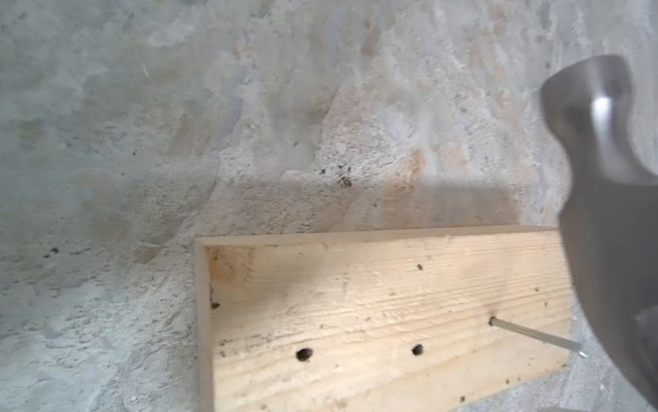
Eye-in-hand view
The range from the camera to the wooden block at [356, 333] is 14.0cm.
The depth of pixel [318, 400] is 13.3cm.
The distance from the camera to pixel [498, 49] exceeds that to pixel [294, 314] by 9.2cm.
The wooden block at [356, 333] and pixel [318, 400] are 2.6cm apart.
